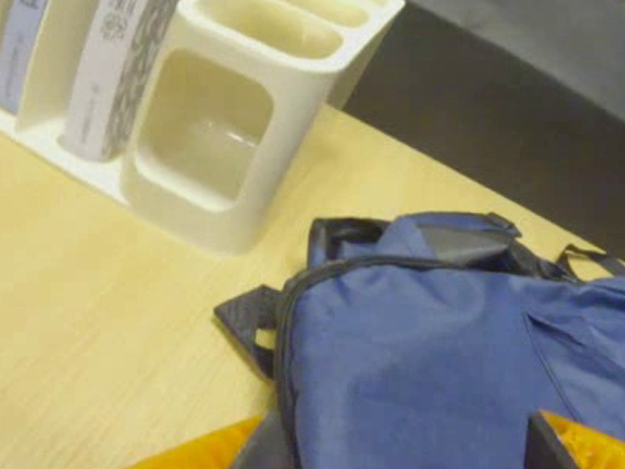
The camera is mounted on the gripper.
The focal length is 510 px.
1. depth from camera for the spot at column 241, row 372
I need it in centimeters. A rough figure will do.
The spot at column 241, row 372 sits about 24cm away.
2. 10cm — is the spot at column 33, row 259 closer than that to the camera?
no
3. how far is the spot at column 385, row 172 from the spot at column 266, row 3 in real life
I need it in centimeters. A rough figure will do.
It comes to 26cm.
